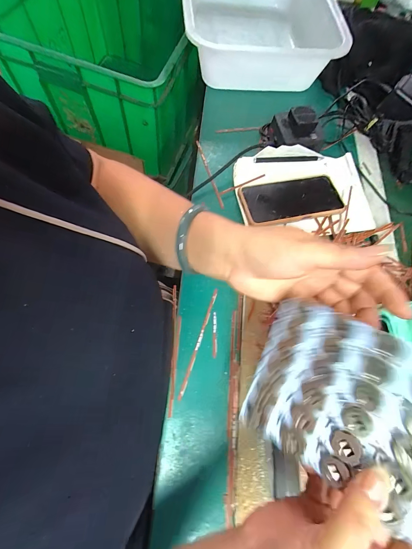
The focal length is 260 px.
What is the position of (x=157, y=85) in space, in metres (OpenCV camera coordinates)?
(-0.103, -0.404, 0.554)

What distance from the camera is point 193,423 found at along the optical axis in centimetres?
30.4

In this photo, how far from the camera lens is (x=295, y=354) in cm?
20.5

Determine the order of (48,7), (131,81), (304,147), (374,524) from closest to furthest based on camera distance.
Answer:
(374,524), (304,147), (131,81), (48,7)

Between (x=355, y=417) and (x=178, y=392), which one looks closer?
(x=355, y=417)

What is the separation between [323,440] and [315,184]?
14.68 inches

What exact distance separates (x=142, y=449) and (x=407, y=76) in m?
0.766

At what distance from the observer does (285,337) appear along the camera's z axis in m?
0.211

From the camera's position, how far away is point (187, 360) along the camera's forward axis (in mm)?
327

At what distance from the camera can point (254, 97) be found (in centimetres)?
54.9

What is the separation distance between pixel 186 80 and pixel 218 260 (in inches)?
27.35

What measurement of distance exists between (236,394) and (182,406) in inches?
2.65

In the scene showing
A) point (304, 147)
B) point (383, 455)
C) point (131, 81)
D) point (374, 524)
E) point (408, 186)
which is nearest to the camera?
point (374, 524)

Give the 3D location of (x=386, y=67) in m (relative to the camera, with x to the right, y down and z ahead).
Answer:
(0.395, -0.452, 0.566)

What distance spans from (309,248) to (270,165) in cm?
31.0

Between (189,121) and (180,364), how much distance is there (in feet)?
2.664

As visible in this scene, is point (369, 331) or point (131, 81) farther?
point (131, 81)

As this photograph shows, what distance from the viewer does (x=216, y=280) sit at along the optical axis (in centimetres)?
36.4

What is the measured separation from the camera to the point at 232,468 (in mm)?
285

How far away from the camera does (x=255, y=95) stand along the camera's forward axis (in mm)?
543

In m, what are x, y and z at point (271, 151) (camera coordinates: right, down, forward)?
(0.110, -0.207, 0.438)

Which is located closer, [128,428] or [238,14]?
[128,428]

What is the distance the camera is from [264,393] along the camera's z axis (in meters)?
0.208
